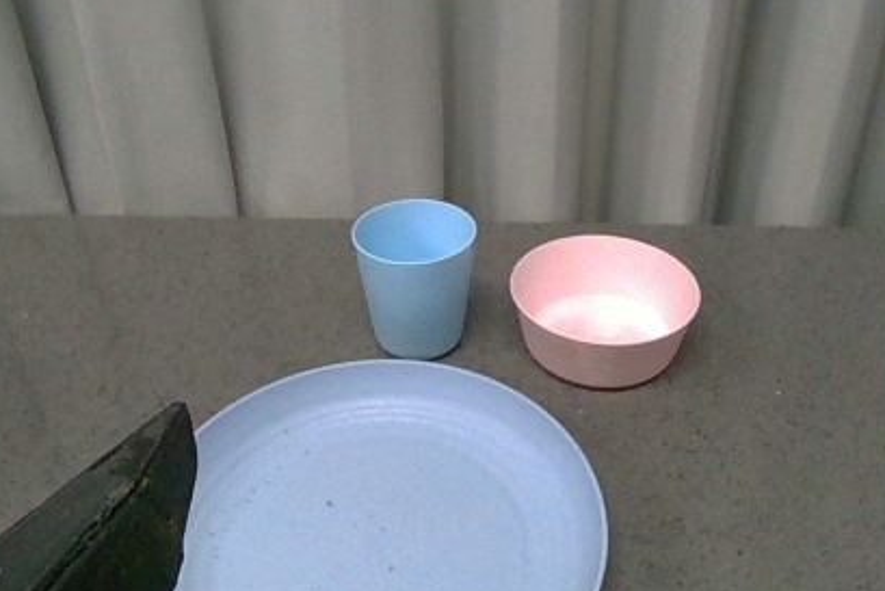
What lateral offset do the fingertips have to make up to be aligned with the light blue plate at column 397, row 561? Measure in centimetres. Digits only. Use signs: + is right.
-4.0

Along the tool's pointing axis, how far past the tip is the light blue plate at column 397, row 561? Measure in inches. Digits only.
7.9

